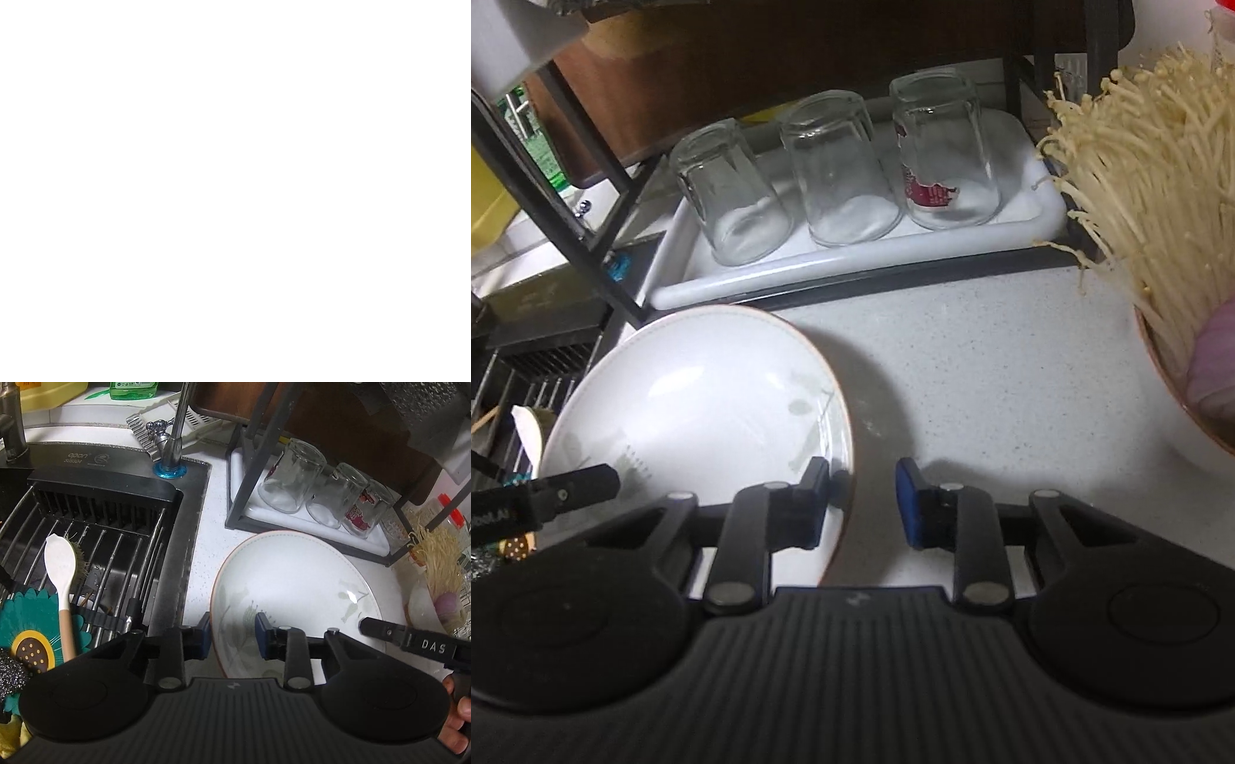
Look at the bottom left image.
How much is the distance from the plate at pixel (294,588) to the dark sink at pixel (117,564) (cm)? approximately 22.2cm
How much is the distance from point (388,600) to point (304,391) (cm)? approximately 31.1cm
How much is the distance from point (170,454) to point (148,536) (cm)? approximately 11.5cm
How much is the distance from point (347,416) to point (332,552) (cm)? approximately 17.3cm
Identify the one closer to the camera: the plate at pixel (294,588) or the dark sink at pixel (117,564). the plate
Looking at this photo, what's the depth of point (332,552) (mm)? approximately 223mm
